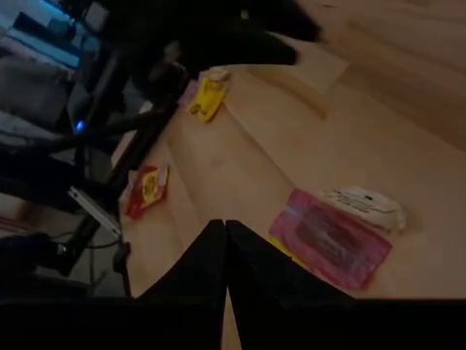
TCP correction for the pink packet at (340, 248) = Right 4.5 in and down 3.9 in.
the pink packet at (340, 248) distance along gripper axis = 5.5 in.
